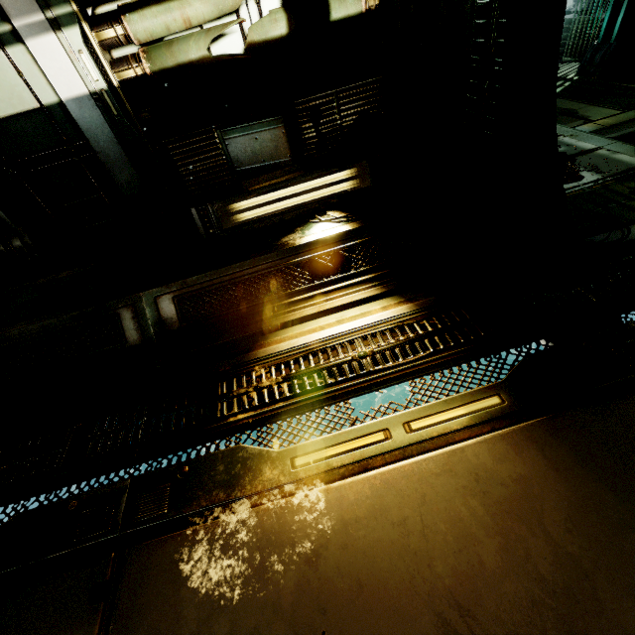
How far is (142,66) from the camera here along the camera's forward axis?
3355 millimetres

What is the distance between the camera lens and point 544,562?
4.85ft

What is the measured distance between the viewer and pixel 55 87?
10.9 feet

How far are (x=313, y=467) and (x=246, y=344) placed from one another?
1.30 meters

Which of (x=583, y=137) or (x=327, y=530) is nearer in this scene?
(x=327, y=530)

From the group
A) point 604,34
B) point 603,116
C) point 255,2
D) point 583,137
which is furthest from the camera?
point 604,34

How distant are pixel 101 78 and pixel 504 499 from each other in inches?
199

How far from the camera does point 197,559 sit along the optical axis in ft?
5.81

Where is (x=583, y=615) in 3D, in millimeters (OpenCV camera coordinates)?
(1122, 1255, 1337)

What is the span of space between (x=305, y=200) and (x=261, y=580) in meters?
3.19

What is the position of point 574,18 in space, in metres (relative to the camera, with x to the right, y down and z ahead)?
(7.88, -9.16, 9.72)

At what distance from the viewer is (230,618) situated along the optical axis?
156 centimetres

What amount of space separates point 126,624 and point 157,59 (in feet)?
15.3

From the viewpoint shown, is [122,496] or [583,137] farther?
[583,137]

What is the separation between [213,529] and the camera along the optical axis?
1859 millimetres

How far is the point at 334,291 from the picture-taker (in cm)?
306

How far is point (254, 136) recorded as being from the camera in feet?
10.4

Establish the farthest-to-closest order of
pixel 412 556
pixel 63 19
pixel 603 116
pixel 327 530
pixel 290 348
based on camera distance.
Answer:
pixel 603 116 > pixel 63 19 > pixel 290 348 > pixel 327 530 > pixel 412 556

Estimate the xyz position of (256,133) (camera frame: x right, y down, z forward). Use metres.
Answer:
(-0.61, -1.83, 3.15)

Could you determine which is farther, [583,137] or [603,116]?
[603,116]

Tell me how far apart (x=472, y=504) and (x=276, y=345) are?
1.79 metres

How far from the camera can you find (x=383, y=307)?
113 inches

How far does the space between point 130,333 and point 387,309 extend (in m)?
2.43
